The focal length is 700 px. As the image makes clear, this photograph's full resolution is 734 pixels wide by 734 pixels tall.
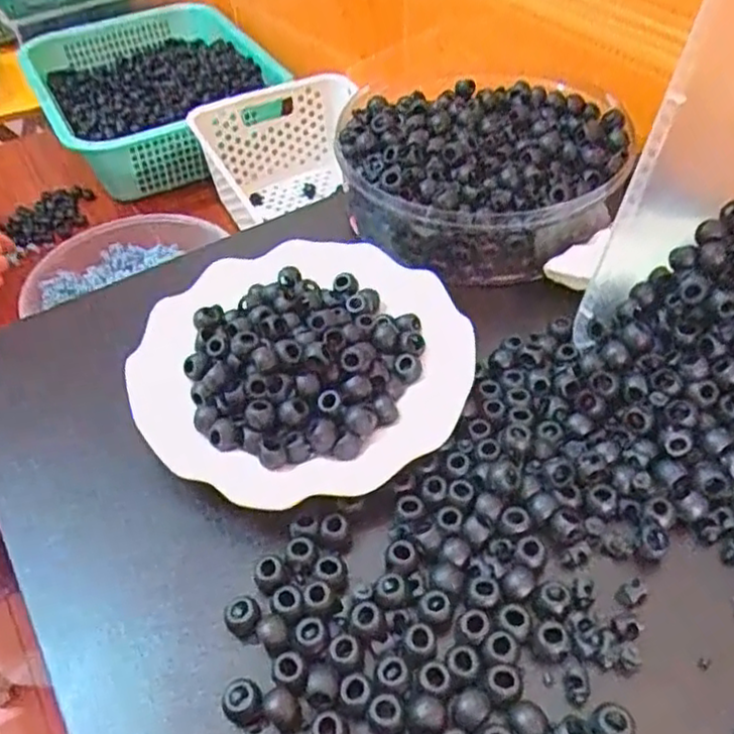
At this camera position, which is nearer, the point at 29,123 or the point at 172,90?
the point at 172,90

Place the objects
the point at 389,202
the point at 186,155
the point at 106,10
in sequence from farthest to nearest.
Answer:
the point at 106,10
the point at 186,155
the point at 389,202

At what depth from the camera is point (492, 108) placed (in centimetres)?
47.8

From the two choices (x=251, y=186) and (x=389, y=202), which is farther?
(x=251, y=186)

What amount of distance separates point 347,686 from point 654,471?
171mm

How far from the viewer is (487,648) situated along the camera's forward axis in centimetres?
28.5

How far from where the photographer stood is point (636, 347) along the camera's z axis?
1.183 feet

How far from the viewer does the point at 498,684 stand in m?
0.275

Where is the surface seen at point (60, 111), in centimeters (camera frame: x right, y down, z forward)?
(-47.4, -39.6, 108.4)

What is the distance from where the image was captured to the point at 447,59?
2.751ft

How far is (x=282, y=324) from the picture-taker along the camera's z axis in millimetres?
392

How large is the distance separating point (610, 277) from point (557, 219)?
58 millimetres

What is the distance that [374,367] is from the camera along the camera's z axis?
37.0 centimetres

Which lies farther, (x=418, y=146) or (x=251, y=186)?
(x=251, y=186)

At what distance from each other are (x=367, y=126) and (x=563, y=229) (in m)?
0.144

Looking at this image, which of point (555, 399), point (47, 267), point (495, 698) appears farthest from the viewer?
point (47, 267)

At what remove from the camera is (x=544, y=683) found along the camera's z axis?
0.286 metres

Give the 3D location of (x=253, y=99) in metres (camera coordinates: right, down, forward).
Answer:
(-0.142, -0.335, 0.875)

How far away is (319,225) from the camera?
1.750 ft

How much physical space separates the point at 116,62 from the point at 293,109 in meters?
0.424

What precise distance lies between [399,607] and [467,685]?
42 mm

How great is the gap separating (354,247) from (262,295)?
0.236 ft

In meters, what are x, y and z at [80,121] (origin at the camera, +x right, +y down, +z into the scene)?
(-0.445, -0.381, 1.086)
